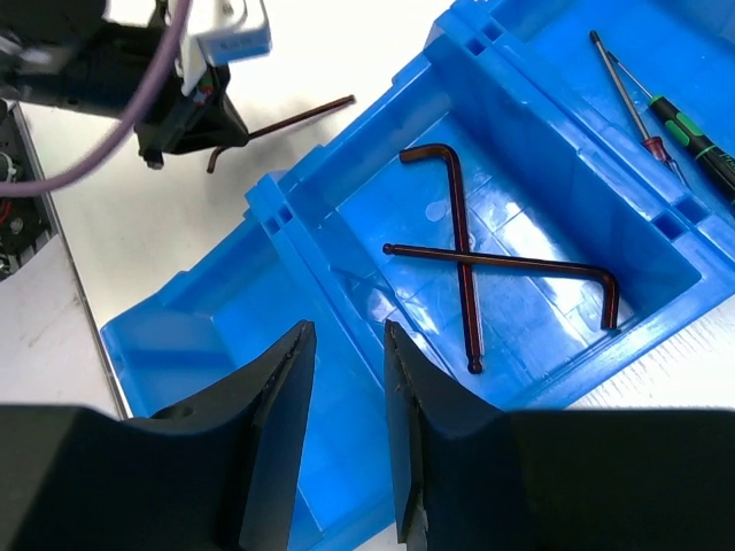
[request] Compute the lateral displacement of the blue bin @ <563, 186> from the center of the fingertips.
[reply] 0.117 meters to the right
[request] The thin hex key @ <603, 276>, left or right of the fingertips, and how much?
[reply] 0.157 meters to the right
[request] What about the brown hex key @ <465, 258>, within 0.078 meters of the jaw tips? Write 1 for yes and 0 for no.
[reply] 0
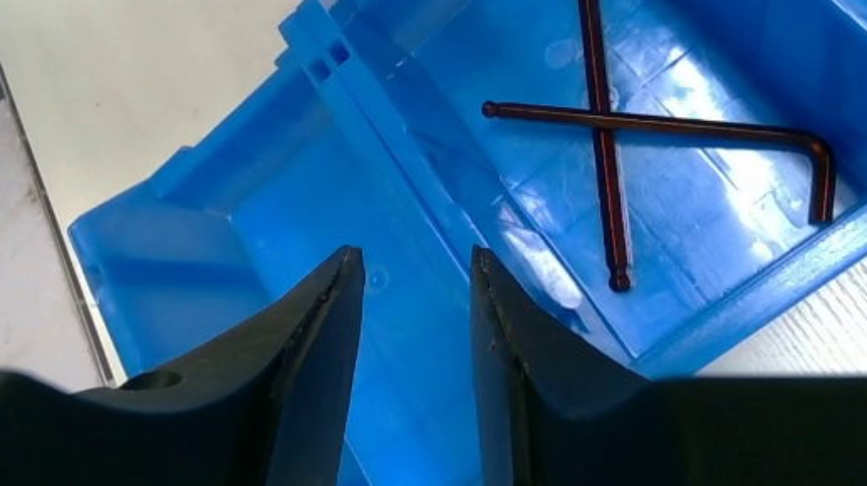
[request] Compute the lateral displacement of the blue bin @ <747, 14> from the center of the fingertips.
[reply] 0.128 meters to the right
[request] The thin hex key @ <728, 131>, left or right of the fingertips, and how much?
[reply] 0.134 meters to the right
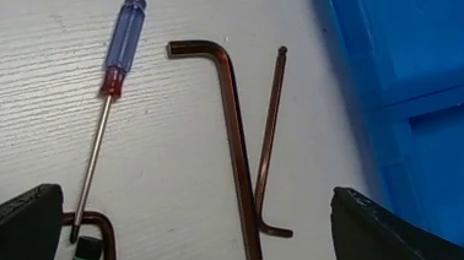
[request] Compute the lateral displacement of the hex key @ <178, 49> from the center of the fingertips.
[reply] 0.020 meters to the left
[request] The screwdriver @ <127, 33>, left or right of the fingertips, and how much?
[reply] 0.054 meters to the left
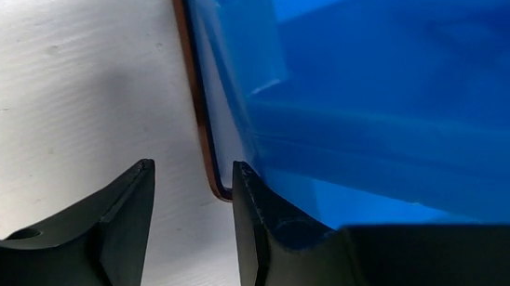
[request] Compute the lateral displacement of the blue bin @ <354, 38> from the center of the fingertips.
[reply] 0.055 meters to the right
